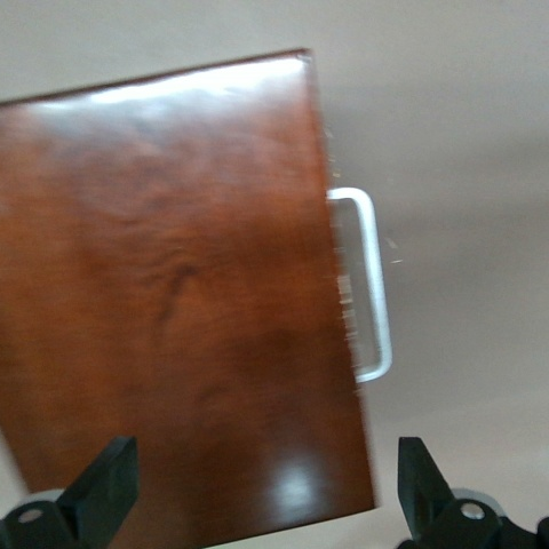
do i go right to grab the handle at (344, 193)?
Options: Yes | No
Yes
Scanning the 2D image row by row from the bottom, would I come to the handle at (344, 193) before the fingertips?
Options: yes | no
no
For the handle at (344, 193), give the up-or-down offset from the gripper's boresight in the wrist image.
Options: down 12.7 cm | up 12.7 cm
up 12.7 cm
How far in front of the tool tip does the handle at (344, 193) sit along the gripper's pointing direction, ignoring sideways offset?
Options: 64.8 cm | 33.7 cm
33.7 cm
